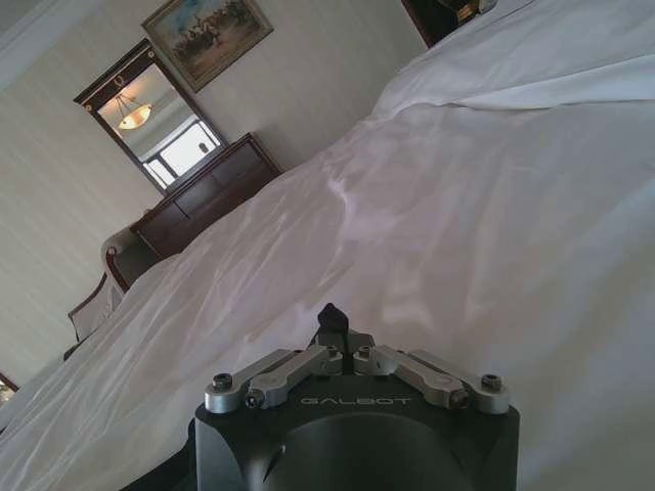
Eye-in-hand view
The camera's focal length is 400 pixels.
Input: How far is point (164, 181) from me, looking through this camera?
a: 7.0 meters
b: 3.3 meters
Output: b
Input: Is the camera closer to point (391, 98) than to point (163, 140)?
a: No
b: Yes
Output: b
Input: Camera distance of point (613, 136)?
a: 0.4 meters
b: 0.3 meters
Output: b
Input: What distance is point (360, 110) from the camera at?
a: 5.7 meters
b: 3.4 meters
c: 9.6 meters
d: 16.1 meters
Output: b
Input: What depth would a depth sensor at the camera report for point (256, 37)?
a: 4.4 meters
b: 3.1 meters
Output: b
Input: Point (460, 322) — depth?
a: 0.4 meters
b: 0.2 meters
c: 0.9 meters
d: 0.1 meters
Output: b
